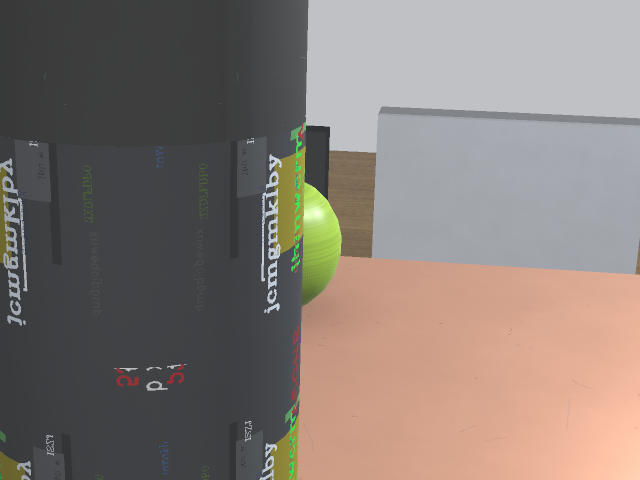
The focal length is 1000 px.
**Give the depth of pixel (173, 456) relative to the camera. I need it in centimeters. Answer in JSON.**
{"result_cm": 24.6}

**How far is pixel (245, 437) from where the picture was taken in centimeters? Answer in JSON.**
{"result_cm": 25.6}

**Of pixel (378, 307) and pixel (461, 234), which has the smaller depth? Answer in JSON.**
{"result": "pixel (378, 307)"}

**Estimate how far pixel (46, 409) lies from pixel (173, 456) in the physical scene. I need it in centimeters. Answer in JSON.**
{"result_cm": 3.3}

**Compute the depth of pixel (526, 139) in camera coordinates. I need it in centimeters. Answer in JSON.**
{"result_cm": 241.1}

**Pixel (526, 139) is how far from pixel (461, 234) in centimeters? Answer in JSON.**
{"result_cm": 28.3}

